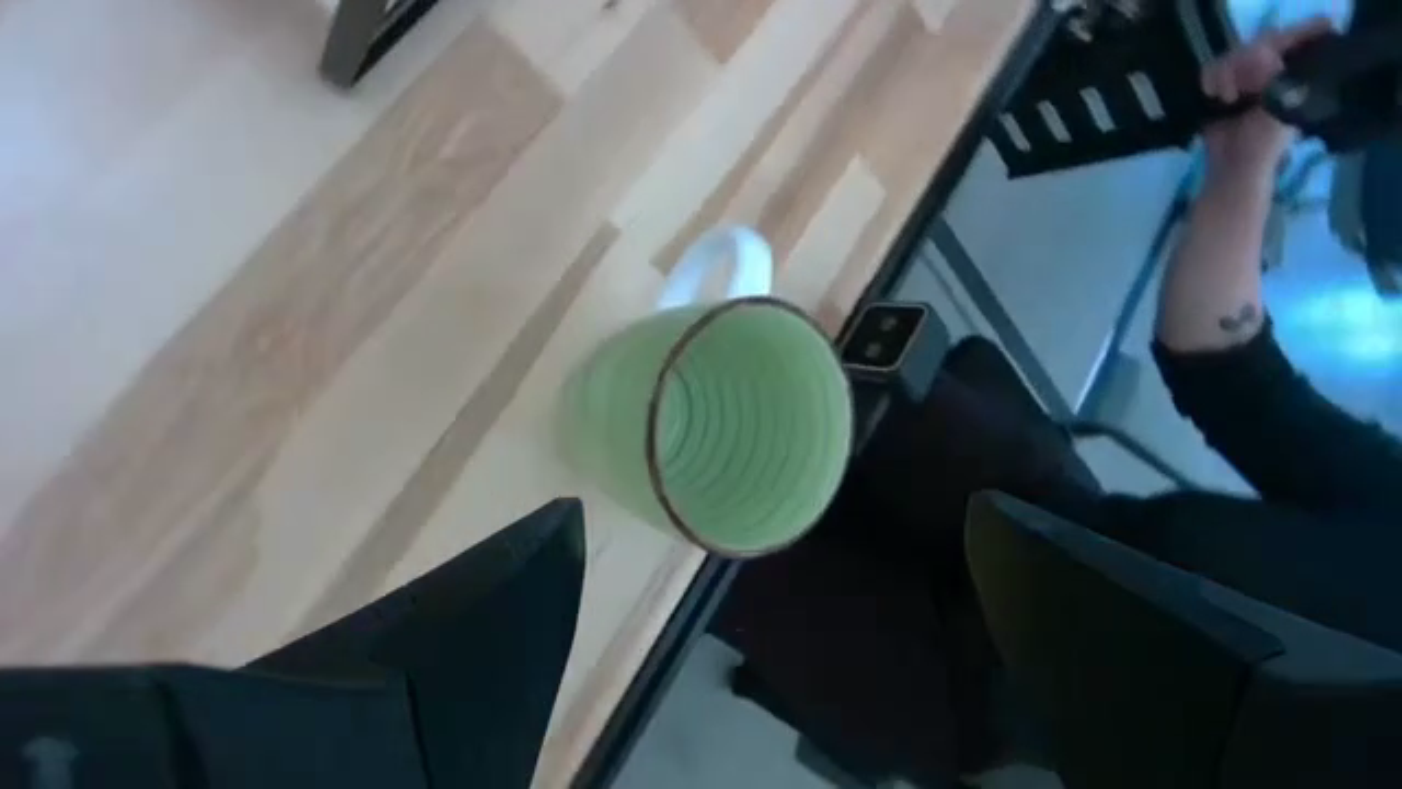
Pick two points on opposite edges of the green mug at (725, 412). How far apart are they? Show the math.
Actual size ≈ 9.1 cm
Edge pixels: (634, 510), (812, 322)
Apparent size = √((812 - 634)² + (510 - 322)²) = 259 px
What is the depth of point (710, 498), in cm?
29.1
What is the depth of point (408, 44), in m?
0.27
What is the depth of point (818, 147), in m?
0.39
